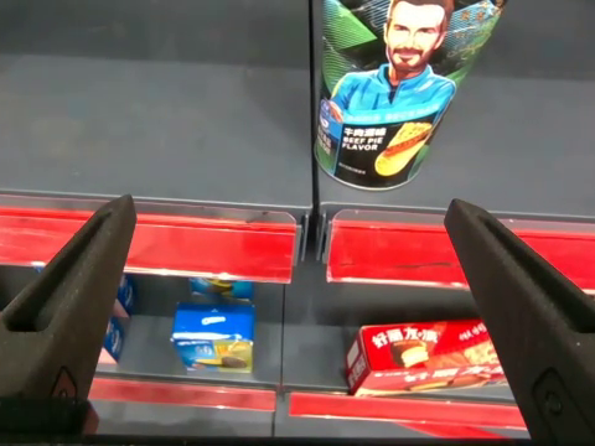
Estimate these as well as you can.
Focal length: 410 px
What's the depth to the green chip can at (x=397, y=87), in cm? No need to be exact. Approx. 19 cm
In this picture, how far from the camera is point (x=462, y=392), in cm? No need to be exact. Approx. 55 cm
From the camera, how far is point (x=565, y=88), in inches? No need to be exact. Approx. 12 in
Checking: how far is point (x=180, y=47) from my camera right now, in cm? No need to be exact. Approx. 33 cm
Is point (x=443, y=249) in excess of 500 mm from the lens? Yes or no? No
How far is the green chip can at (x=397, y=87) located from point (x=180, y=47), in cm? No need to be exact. Approx. 22 cm
